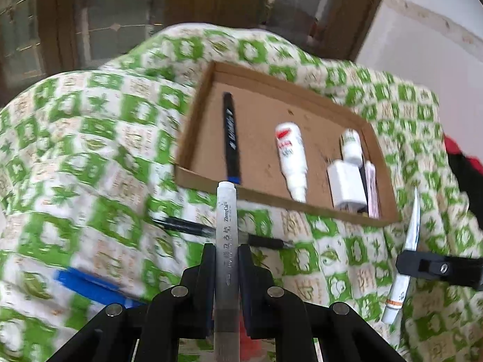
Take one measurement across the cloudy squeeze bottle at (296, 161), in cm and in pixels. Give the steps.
Physical size ≈ 3.0 cm
Endpoints: (280, 164), (306, 160)
Size in the image = sqrt((306 - 280)^2 + (164 - 160)^2) = 26 px
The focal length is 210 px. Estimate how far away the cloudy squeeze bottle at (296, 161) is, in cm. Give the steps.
Distance from the camera = focal length * physical size / size in the image = 210 * 3.0 / 26 = 24.2 cm
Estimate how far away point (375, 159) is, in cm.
29.3
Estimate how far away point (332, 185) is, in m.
0.254
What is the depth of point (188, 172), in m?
0.184
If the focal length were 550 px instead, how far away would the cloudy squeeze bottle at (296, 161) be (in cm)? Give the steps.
Distance from the camera = focal length * physical size / size in the image = 550 * 3.0 / 26 = 63.5 cm
